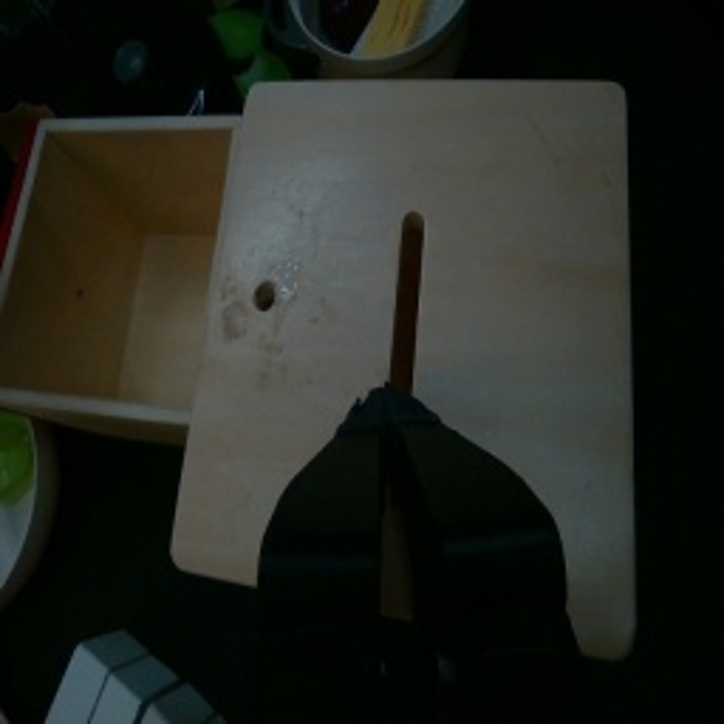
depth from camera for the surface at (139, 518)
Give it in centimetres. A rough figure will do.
28 centimetres
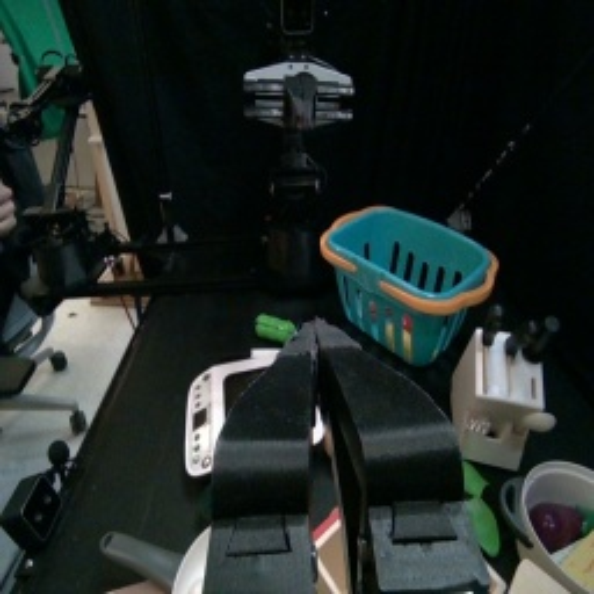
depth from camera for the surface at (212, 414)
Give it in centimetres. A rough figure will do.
46 centimetres
